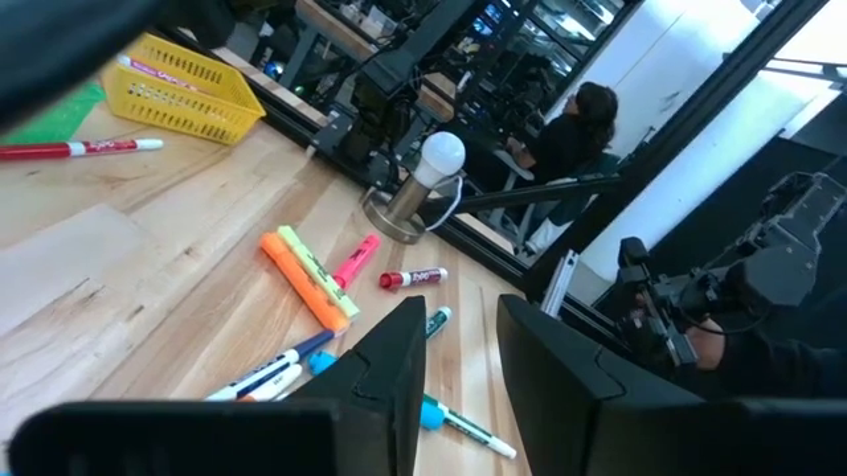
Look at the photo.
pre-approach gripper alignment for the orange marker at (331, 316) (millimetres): 94 left, 134 down
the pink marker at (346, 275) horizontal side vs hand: left
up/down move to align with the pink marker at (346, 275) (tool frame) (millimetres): 126 down
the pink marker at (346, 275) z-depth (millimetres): 438
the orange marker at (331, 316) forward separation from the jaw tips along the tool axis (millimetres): 233
